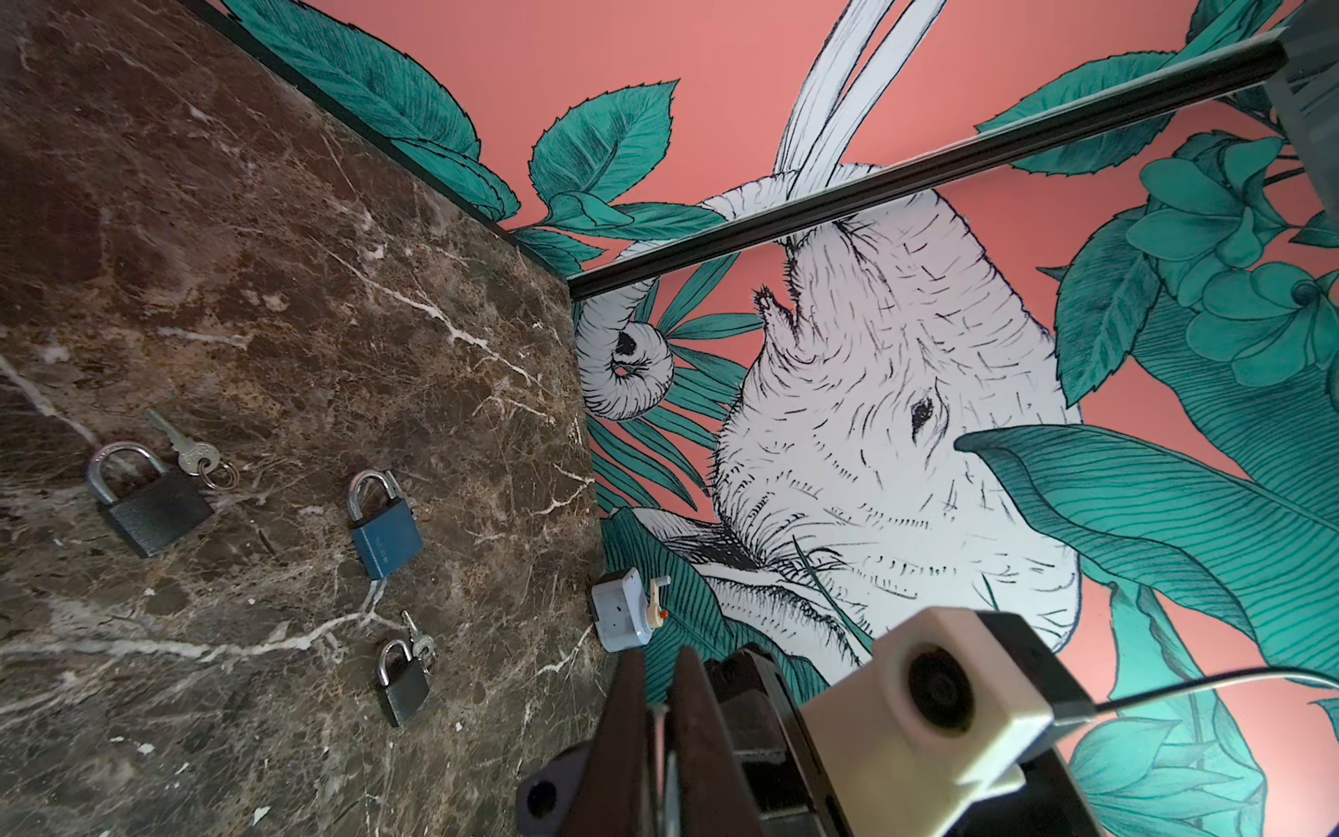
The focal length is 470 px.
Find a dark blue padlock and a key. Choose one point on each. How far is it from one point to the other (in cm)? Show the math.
Dark blue padlock: at (388, 538), depth: about 34.1 cm
Key: at (197, 455), depth: about 25.4 cm
Gap in the image plane: about 8.5 cm
Depth gap = 34.1 - 25.4 = 8.7 cm
Distance = sqrt(gap in the image plane^2 + depth gap^2) = sqrt(8.5^2 + 8.7^2) = 12.2 cm
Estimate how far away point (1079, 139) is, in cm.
63.2
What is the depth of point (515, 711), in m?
0.451
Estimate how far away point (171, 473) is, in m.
0.236
